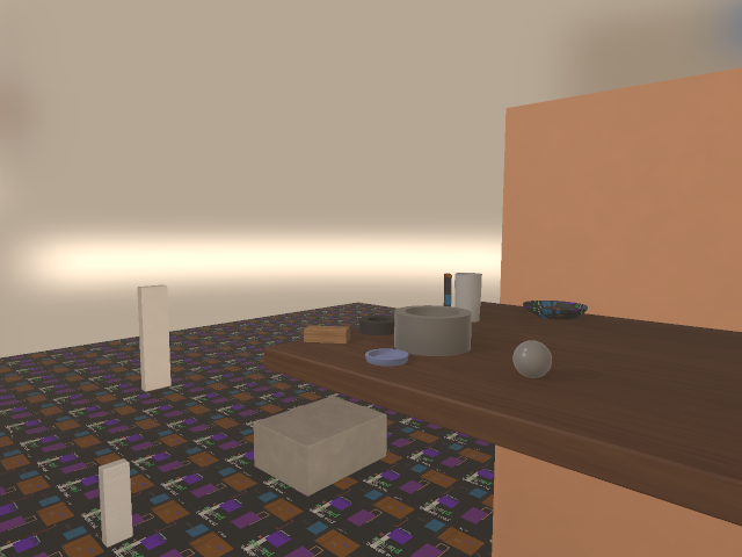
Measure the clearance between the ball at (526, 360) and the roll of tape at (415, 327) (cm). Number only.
9.3
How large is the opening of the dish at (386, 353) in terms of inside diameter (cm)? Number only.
4.4
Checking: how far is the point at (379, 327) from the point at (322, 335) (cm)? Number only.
9.4
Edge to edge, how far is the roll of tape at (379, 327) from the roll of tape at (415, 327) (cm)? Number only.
3.9
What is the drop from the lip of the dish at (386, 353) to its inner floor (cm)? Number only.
0.6
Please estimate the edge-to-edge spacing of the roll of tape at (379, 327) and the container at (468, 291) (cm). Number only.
13.3
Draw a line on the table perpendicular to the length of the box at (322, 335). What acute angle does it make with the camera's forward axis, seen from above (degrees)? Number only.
9
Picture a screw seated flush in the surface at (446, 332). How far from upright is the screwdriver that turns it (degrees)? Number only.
90
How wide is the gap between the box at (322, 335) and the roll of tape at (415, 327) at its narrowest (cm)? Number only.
6.6
